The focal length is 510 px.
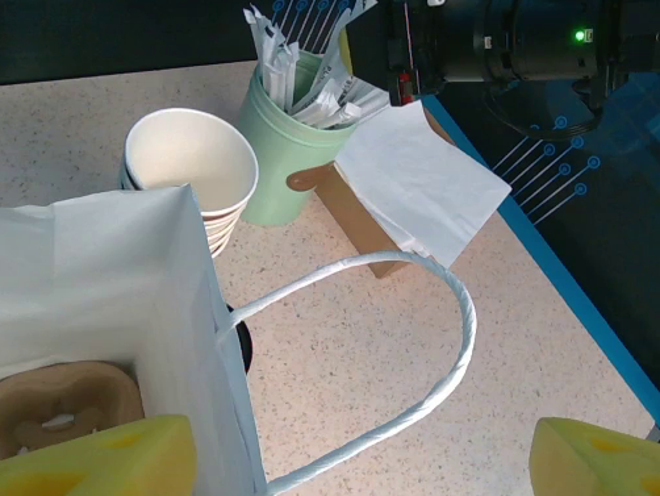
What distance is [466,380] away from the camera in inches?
22.59

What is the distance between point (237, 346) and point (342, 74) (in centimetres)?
26.7

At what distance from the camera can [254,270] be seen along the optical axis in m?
0.535

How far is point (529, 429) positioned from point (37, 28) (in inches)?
26.10

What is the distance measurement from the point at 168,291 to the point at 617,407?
62.8cm

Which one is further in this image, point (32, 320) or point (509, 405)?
point (509, 405)

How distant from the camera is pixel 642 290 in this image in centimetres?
69.8

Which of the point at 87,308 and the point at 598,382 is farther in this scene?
the point at 598,382

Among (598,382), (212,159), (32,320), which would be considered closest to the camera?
(32,320)

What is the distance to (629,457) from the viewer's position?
71 millimetres

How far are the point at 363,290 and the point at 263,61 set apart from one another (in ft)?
0.903

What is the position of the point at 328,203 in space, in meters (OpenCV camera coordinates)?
(-0.002, -0.053, 0.614)

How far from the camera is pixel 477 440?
540mm

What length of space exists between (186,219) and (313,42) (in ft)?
1.936

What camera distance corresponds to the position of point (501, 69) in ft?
1.021

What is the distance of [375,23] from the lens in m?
0.350

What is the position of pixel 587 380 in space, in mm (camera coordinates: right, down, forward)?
(340, 175, 655)

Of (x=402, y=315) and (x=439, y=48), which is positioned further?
(x=402, y=315)

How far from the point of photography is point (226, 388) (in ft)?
0.675

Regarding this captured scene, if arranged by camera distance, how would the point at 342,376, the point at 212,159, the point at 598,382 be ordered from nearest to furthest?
the point at 212,159 < the point at 342,376 < the point at 598,382

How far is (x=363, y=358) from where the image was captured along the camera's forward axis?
534 millimetres

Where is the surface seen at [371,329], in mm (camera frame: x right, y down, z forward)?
(46, 89, 557)

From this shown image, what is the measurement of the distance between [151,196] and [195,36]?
46.5 centimetres
